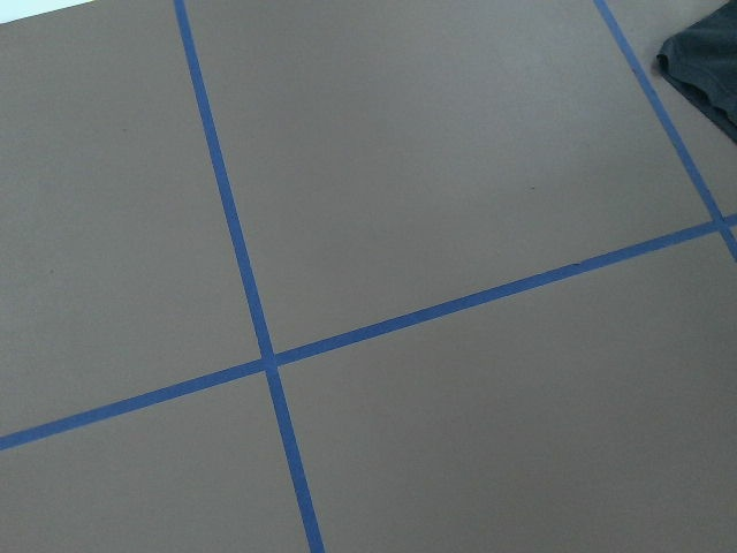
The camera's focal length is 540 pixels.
Compared with the spot at pixel (377, 328), is the shirt seen at (705, 59) closer to the camera? Reply YES or NO.
=> NO
Between the spot at pixel (667, 365) and the spot at pixel (371, 108), which is at greater depth?
=> the spot at pixel (371, 108)
Taking depth into account, what's the distance between the spot at pixel (595, 439) and the spot at pixel (683, 324)?
=> 12cm
how far away is the shirt seen at (705, 59) from the spot at pixel (371, 108)
=> 32cm
what depth is the spot at pixel (683, 324) at
=> 43cm
The spot at pixel (495, 531) is how far from the spot at pixel (377, 328)?
=> 17cm
